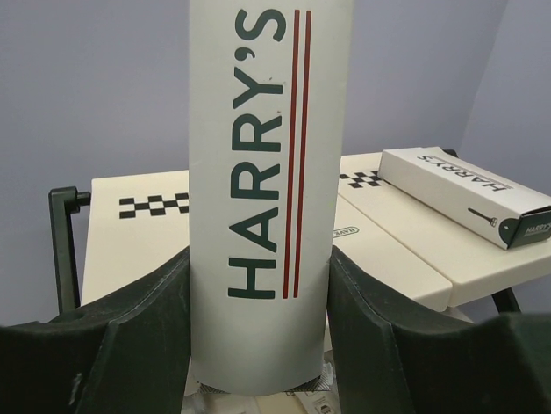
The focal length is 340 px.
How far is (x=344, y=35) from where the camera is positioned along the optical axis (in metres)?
0.108

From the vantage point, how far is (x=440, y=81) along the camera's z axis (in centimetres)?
52.6

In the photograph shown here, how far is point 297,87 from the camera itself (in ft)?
0.349

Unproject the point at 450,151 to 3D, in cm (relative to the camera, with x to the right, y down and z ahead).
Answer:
(25.8, -8.1, 50.1)

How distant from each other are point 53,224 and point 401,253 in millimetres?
300

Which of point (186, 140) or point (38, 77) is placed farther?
point (186, 140)

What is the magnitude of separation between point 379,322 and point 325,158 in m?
0.058

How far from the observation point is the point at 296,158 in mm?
110

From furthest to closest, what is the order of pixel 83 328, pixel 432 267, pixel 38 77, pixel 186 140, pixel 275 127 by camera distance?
pixel 186 140, pixel 38 77, pixel 432 267, pixel 275 127, pixel 83 328

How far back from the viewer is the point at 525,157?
519mm

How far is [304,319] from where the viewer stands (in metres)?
0.122

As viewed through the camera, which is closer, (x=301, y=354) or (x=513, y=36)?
(x=301, y=354)

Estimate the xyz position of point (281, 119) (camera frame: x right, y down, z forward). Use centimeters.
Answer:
(0.2, -2.7, 10.8)

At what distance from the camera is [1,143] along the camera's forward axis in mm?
333

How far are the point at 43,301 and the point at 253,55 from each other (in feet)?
1.469

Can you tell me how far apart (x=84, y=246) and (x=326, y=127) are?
0.357m

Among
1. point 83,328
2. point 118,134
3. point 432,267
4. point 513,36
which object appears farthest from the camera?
point 513,36

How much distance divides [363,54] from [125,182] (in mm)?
338

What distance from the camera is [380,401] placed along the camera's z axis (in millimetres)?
69

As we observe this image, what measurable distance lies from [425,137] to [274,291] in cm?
53.6

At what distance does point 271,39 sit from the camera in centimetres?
10.3

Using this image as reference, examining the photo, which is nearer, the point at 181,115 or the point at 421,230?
the point at 421,230

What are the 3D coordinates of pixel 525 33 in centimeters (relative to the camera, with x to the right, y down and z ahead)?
(36.6, -25.3, 49.6)
